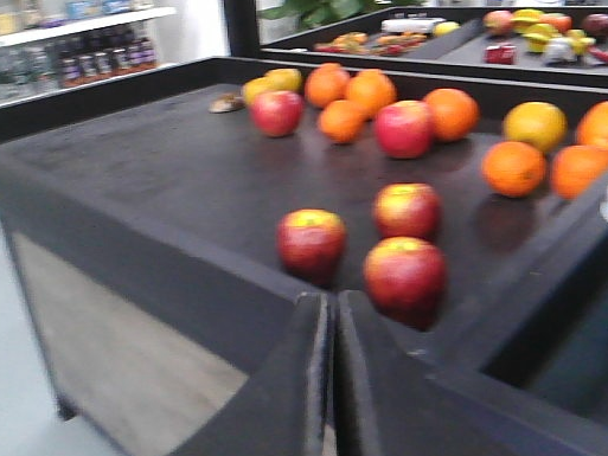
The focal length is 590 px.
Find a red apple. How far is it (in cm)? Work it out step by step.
Position in the image: (311, 235)
Opposite edges: (276, 232), (341, 255)
Span in pixels = √((341 − 276)² + (255 − 232)²) = 69 px
Real span ≈ 7.0 cm
Distance from the camera = focal length × real span / span in pixels = 590 × 7.0 / 69 = 59.9 cm
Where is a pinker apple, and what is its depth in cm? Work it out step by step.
Position in the image: (276, 110)
Opposite edges: (250, 113), (301, 113)
Span in pixels = 301 − 250 = 51 px
Real span ≈ 9.5 cm
Distance from the camera = focal length × real span / span in pixels = 590 × 9.5 / 51 = 109.9 cm
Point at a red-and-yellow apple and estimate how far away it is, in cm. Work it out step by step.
Position in the image: (403, 126)
Opposite edges: (373, 129), (433, 129)
Span in pixels = 433 − 373 = 60 px
Real span ≈ 9.2 cm
Distance from the camera = focal length × real span / span in pixels = 590 × 9.2 / 60 = 90.5 cm
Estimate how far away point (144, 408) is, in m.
0.99
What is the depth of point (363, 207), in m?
0.79
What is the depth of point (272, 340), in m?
0.51
